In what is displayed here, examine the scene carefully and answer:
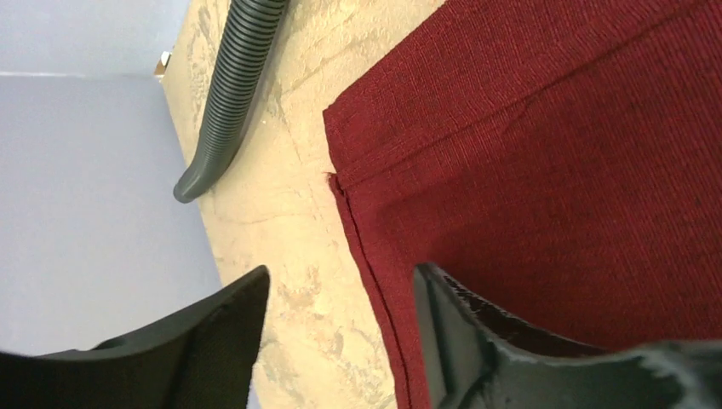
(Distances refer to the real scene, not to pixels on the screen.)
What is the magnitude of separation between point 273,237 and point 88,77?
1.035 ft

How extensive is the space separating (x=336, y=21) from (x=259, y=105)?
9.3 centimetres

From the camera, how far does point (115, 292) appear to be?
37.4cm

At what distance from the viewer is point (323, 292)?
231 millimetres

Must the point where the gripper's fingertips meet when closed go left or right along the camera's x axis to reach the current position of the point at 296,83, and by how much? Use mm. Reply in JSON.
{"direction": "left", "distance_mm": 30}

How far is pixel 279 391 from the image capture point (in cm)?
33.7

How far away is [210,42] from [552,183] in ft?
0.868

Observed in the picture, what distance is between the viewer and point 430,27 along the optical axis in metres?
0.127

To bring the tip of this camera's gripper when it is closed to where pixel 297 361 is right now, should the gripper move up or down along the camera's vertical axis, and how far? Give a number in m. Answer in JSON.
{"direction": "down", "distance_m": 0.096}

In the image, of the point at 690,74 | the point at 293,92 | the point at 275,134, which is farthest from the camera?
the point at 275,134

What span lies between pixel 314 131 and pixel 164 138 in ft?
1.044

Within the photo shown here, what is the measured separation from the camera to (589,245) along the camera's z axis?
0.345ft

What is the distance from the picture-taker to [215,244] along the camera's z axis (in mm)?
374

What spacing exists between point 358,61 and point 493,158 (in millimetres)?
76

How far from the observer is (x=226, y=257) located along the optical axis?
0.359 meters

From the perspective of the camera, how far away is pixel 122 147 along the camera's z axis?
0.404 metres

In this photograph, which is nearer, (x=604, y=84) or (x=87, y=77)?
(x=604, y=84)

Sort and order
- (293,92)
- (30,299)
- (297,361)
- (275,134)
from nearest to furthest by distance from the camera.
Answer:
(293,92) < (275,134) < (297,361) < (30,299)

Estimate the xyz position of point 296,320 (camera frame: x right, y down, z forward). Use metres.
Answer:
(-0.052, 0.083, 0.270)

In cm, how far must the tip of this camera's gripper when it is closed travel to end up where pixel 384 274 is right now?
3.6

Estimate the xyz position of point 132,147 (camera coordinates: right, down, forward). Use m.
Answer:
(-0.264, -0.068, 0.409)

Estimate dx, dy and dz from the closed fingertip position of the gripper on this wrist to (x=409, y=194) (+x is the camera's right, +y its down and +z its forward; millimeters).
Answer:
(26, -31, 6)

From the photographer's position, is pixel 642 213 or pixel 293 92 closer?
pixel 642 213

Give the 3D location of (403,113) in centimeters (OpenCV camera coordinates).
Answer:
(1.5, -3.8, 14.6)

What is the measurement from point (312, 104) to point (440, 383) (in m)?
0.145

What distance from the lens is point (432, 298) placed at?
0.419ft

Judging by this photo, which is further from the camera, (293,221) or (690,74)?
(293,221)
